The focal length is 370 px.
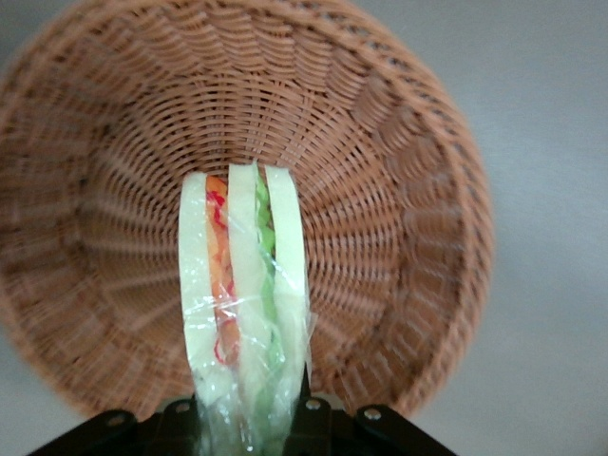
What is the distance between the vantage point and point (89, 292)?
0.254 meters

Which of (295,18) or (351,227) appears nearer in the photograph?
(295,18)

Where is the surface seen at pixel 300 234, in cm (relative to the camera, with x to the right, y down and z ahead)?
(-0.2, 0.1, 13.6)

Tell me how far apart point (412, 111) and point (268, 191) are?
0.087 meters

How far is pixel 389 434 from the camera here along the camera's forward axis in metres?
0.100

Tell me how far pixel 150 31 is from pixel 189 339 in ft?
0.496

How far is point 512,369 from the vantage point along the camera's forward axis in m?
0.274

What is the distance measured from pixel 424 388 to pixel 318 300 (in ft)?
0.272

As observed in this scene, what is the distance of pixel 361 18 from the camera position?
6.50 inches

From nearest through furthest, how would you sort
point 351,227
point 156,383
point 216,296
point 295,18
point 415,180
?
1. point 216,296
2. point 295,18
3. point 415,180
4. point 351,227
5. point 156,383

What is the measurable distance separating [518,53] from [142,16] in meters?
0.207

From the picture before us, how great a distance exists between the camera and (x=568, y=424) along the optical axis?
11.23 inches

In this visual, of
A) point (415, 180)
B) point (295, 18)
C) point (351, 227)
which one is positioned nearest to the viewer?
point (295, 18)

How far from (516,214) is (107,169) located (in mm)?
265

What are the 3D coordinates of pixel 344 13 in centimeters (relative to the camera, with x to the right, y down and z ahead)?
(1.7, -9.9, 16.5)

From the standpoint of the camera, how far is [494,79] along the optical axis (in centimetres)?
22.0

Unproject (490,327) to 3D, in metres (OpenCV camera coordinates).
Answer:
(0.133, 0.068, 0.265)

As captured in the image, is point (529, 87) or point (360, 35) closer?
point (360, 35)

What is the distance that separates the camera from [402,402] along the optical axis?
0.721 ft

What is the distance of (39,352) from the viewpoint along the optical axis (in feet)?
0.753

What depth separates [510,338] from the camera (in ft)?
0.875

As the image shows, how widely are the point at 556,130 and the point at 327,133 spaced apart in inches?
5.60

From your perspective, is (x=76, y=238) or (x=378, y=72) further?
(x=76, y=238)
